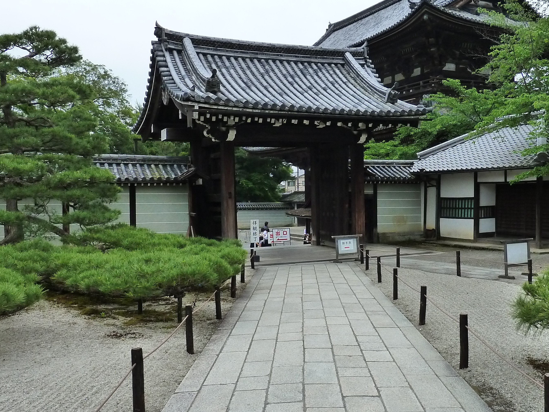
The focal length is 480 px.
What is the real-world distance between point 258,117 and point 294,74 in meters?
3.67

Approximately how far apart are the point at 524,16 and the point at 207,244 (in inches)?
466

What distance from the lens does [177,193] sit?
45.2ft

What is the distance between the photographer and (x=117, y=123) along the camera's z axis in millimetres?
24587

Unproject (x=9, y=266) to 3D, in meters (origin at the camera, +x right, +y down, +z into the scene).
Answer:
(-3.64, 0.83, 6.96)

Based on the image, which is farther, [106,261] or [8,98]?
[8,98]

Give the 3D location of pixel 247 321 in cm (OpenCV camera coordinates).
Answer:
(-37, 166, 699)

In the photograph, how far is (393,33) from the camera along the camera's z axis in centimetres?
2096

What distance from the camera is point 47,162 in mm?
9213

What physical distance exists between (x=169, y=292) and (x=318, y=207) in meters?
9.06

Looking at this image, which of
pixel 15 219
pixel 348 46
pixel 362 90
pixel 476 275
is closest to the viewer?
pixel 15 219

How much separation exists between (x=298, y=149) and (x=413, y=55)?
22.8 ft

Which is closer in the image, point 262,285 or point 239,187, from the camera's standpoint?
point 262,285

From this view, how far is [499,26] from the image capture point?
17.3m

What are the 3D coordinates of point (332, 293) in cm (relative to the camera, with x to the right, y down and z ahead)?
(107, 159, 875)

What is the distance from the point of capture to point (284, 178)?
31.5 m

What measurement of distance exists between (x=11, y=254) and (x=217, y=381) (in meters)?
4.40

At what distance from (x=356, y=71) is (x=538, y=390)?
11.7m

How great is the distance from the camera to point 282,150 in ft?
73.2

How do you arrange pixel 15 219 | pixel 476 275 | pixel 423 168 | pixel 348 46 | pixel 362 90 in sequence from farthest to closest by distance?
pixel 348 46 → pixel 423 168 → pixel 362 90 → pixel 476 275 → pixel 15 219

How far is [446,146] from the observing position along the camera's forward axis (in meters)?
18.8

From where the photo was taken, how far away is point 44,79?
1036 cm
